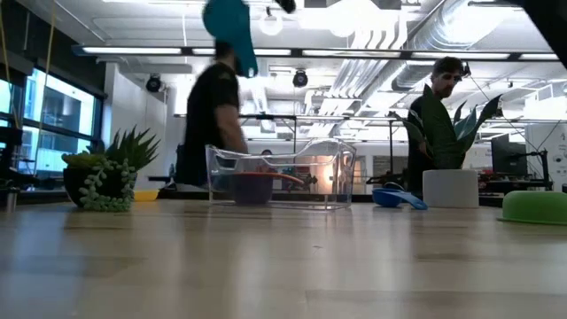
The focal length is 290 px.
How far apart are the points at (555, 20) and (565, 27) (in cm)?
1.6
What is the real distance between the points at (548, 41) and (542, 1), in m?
0.056
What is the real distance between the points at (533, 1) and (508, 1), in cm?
3.7
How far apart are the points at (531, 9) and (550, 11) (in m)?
0.028
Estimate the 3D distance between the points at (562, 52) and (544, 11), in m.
0.061
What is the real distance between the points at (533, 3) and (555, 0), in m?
0.026
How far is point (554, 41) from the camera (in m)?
0.399
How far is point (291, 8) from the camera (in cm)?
51.5
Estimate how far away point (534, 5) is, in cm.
40.1
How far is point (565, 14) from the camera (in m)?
0.375
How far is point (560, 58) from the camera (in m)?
0.403
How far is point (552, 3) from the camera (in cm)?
37.9
